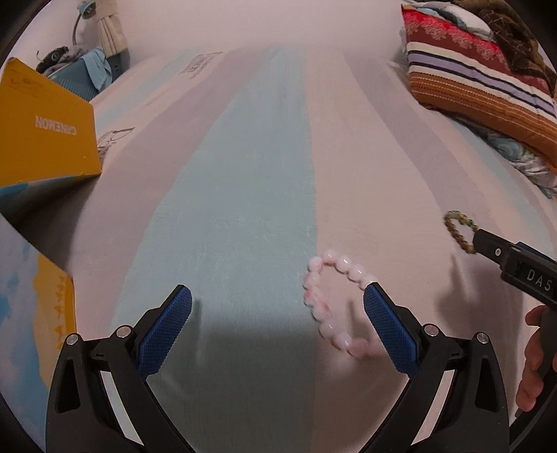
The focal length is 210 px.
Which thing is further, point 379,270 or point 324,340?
point 379,270

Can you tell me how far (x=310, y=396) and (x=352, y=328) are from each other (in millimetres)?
52

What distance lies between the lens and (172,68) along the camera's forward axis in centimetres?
55.8

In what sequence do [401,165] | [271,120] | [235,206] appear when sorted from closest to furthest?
[235,206], [401,165], [271,120]

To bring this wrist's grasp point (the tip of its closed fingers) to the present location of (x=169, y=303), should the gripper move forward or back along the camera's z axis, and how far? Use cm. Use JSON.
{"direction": "back", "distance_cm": 4.3}

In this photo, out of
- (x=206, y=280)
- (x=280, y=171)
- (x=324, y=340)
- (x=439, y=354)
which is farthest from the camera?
(x=280, y=171)

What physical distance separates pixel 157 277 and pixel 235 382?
0.095 m

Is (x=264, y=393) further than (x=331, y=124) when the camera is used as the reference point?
No

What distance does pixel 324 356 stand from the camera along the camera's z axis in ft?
0.374

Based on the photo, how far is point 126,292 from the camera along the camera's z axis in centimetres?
13.2

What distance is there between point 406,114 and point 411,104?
127mm

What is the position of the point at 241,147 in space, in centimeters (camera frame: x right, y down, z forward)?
(-4.3, -10.0, 24.8)

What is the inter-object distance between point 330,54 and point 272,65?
0.303m

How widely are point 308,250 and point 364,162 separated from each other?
0.148 metres

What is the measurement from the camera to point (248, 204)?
0.188 m

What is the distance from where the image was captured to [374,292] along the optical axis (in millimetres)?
99

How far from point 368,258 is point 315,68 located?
2.036 feet

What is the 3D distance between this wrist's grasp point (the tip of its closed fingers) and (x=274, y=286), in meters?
0.013

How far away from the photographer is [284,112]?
31.8 cm

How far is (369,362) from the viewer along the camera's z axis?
109 mm

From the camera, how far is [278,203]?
0.190 m

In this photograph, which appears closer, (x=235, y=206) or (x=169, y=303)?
(x=169, y=303)

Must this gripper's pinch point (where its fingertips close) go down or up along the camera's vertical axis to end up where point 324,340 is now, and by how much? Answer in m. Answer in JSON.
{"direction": "down", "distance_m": 0.036}

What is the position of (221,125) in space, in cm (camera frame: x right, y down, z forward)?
(-8.3, -15.5, 28.8)

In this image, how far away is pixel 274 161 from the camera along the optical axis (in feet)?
0.753

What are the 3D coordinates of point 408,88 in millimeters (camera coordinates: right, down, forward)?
(439, -468, 499)

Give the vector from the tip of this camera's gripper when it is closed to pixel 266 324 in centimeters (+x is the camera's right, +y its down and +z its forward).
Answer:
(-0.6, 2.6, -0.4)
